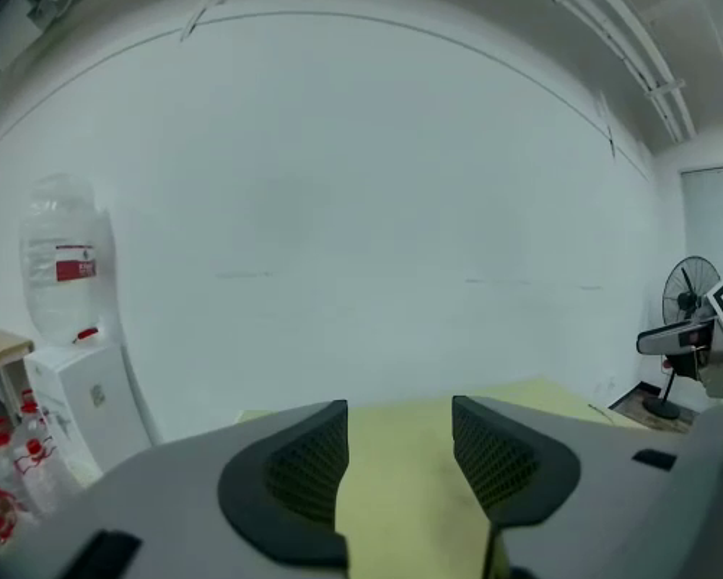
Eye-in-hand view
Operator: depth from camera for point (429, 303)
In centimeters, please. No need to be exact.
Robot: I'd say 66 centimeters.
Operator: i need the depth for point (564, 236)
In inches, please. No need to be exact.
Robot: I'd estimate 28 inches.
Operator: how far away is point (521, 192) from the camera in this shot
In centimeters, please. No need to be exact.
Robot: About 68 centimeters from the camera.
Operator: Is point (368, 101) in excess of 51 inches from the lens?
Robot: no
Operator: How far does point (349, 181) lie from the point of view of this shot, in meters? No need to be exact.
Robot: Estimated at 0.61 meters.
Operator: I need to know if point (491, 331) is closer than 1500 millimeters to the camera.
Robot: yes
